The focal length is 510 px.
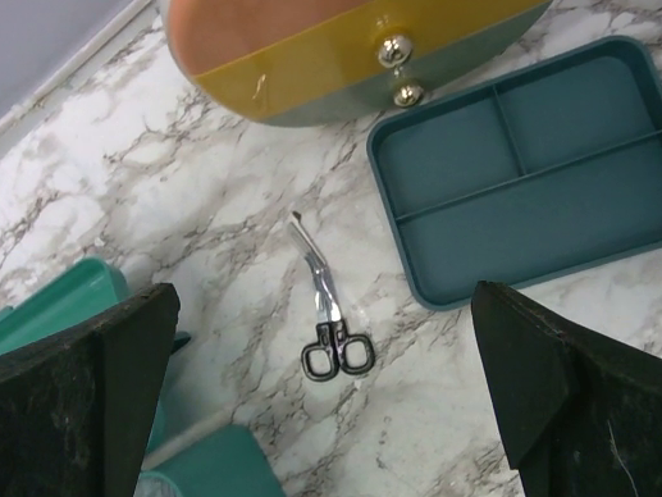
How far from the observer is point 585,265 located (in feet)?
1.180

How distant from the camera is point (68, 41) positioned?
505 millimetres

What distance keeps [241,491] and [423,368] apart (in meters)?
0.165

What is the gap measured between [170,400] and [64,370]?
0.404m

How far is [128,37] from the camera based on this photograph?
0.496 m

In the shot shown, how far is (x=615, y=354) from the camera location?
3.48 inches

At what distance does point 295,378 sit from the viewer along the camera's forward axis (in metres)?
0.436

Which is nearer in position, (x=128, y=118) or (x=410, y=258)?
(x=410, y=258)

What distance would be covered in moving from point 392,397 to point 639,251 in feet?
0.711

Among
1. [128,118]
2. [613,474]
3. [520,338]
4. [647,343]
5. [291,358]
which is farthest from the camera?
[128,118]

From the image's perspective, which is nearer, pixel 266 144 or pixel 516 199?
pixel 516 199

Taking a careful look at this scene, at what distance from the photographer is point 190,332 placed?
1.519 ft

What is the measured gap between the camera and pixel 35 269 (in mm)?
511

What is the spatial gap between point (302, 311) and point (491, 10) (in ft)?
0.890

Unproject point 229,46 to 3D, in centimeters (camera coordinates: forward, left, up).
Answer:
(25.4, 5.1, 10.3)

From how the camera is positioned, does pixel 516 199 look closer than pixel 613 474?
No

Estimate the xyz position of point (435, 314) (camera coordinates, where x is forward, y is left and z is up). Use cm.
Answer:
(40.7, -8.5, -5.3)

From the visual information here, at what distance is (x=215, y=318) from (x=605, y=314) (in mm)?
321

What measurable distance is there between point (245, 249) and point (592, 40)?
1.095 ft

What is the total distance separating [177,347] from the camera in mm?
456

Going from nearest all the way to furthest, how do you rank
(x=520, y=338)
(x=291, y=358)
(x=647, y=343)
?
(x=520, y=338) → (x=647, y=343) → (x=291, y=358)

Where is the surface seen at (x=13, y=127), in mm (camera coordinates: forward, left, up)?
(535, 336, 128)

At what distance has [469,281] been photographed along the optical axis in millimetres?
398
